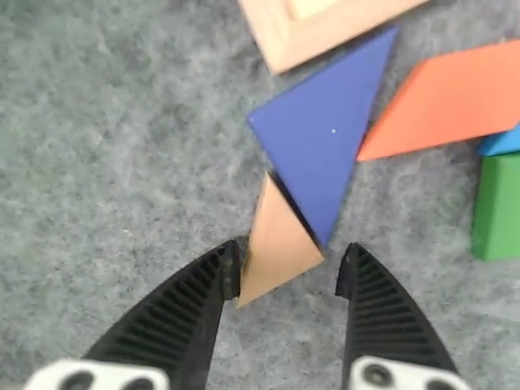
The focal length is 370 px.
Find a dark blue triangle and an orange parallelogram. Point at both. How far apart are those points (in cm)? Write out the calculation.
Dark blue triangle: at (329, 145), depth ≈ 10.7 cm
Orange parallelogram: at (450, 102), depth ≈ 10.7 cm
Offset in the image plane ≈ 3.7 cm
Depth offset = 10.7 - 10.7 = 0.0 cm
Total distance = sqrt(offset in the image plane^2 + depth offset^2) = sqrt(3.7^2 + 0.0^2) = 3.7 cm
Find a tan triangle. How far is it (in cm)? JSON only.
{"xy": [275, 244], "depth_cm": 11.5}
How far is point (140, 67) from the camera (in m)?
0.104
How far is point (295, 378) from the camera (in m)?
0.143
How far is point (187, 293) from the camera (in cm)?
9.8
